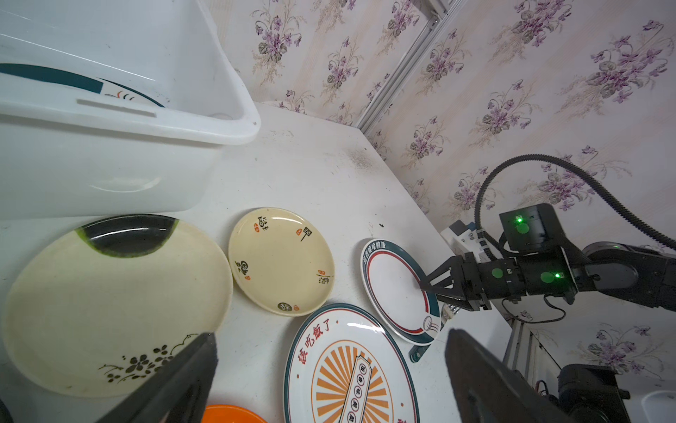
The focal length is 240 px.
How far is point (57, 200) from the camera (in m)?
0.199
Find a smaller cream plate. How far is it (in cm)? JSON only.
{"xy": [278, 249], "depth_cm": 33.8}
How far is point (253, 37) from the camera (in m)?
0.505
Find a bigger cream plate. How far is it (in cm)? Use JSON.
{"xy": [113, 297], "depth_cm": 20.7}
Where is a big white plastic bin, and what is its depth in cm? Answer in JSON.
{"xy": [97, 153], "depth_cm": 17.9}
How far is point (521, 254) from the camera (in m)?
0.352
